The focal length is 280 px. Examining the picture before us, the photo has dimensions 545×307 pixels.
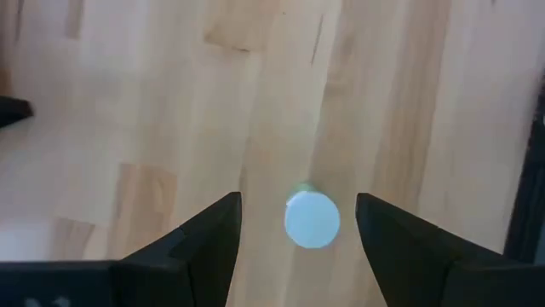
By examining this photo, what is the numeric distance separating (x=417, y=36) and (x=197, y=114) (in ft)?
0.518

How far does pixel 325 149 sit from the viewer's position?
0.614 ft

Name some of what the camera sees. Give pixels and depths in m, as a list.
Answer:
- white cap (311, 219): 0.131 m

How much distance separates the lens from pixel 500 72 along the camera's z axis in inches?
7.14

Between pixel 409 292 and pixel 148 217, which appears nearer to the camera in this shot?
pixel 409 292

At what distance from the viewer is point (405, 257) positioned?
0.072 metres

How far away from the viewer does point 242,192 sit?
190mm

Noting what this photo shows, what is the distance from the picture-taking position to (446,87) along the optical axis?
0.183m

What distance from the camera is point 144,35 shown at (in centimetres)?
18.9

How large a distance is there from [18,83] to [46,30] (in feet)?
0.141

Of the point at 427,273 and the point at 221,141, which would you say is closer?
the point at 427,273

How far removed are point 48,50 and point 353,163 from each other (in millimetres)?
227

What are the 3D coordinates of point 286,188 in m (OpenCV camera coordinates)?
(0.008, 0.022, 0.189)

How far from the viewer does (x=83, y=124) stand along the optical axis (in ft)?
0.632

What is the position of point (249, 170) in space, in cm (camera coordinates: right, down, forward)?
(-1.8, 1.0, 19.0)

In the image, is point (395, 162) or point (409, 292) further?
point (395, 162)

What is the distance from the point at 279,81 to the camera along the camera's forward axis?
18.7 cm

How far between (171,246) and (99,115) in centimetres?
16.9
